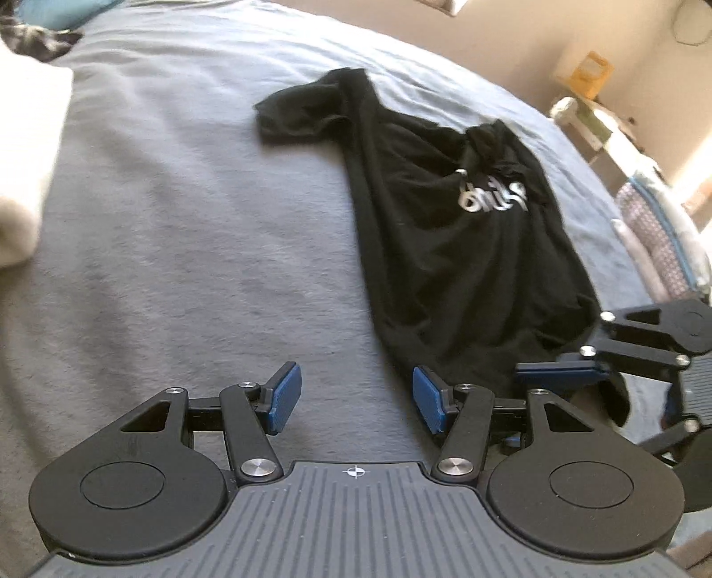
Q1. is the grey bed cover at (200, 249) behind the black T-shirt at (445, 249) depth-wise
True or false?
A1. false

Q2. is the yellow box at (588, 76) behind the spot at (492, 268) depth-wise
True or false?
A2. true

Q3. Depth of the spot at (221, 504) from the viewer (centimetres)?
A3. The camera is 5.1 centimetres from the spot at (221, 504).

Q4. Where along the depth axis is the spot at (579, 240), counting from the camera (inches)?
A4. Close to 16.2 inches.

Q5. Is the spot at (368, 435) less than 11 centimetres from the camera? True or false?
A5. false

